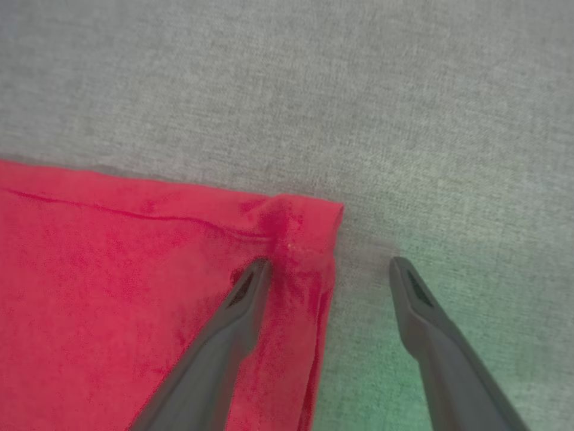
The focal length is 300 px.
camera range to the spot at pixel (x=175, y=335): 4.4 in.
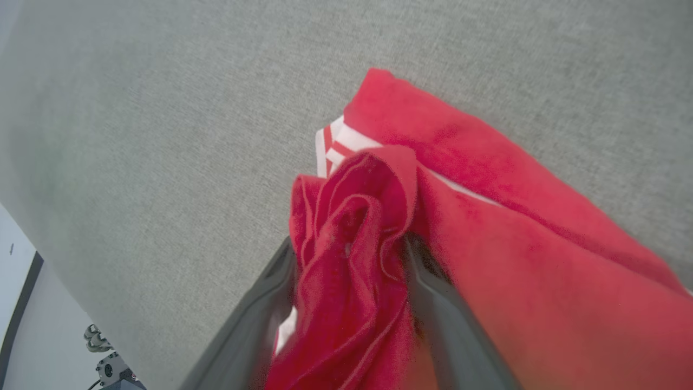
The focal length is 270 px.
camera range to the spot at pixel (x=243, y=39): 6.4 in.
